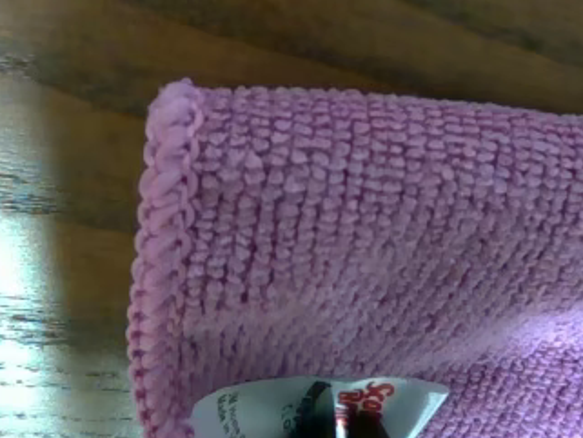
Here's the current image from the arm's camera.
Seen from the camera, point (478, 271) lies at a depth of 8.2 centimeters.
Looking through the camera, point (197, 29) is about 7.2 centimeters away.
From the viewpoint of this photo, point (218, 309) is 7.8 centimeters away.
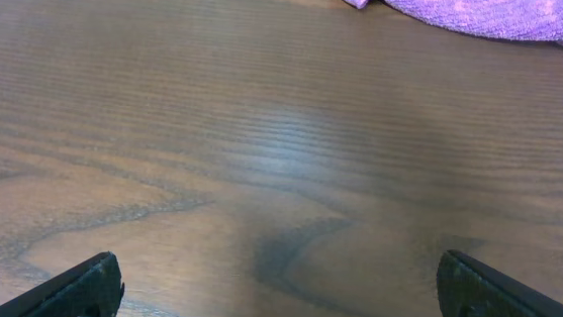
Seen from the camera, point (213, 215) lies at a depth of 18.6 centimeters.
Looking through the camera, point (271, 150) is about 20.8 centimeters away.
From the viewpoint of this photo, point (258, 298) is 16.8 centimeters away.
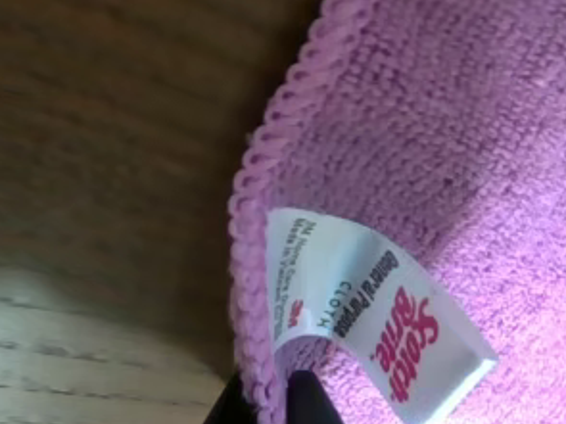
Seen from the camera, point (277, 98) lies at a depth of 6.6 centimeters.
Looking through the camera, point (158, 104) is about 6.4 centimeters away.
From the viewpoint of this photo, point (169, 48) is 6.1 centimeters away.
